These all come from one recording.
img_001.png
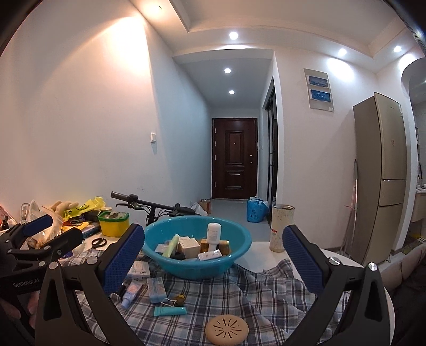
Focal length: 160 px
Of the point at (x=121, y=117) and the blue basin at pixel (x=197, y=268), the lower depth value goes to the blue basin at pixel (x=197, y=268).
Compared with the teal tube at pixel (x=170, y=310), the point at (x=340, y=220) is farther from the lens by forty-six inches.
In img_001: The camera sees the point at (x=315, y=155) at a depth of fifty-six inches.
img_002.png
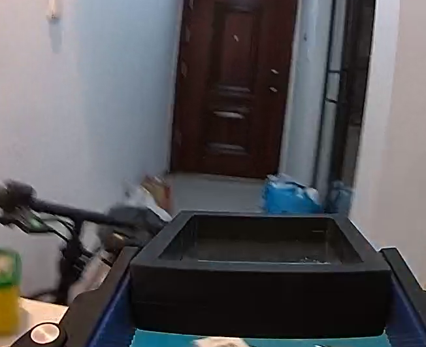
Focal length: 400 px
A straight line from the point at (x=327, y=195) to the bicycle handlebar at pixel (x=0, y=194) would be one hundred inches long.
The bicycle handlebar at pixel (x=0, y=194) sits twenty-three inches from the camera.
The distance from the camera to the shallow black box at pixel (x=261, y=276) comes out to four inches.
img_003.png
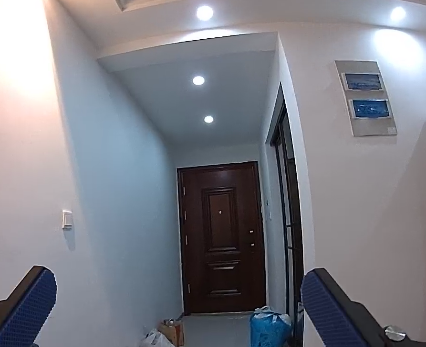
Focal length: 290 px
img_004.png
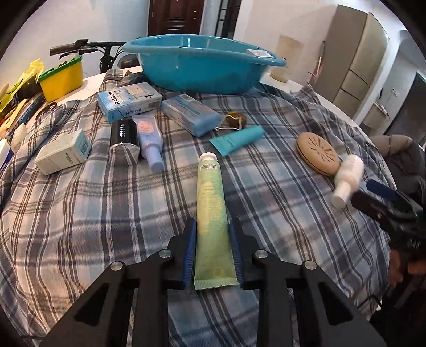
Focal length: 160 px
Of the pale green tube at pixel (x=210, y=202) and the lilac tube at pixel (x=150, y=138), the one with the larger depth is the lilac tube.
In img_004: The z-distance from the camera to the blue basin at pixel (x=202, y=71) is eight inches.
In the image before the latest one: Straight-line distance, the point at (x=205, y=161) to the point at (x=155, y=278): eighty inches.
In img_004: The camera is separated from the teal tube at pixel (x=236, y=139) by seven inches.
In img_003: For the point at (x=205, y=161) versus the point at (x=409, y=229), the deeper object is the point at (x=205, y=161).
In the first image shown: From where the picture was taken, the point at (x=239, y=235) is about twenty inches away.
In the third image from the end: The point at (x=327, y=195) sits one hundred eleven inches from the camera.
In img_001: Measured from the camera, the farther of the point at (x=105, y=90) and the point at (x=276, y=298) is the point at (x=105, y=90).
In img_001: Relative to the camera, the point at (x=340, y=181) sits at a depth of fifty-five inches.
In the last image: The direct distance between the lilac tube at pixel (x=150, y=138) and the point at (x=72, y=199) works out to four inches.
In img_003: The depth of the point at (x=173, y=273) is one hundred forty-two inches.
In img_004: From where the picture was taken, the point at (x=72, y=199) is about four inches away.
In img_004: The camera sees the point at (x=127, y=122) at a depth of six inches.
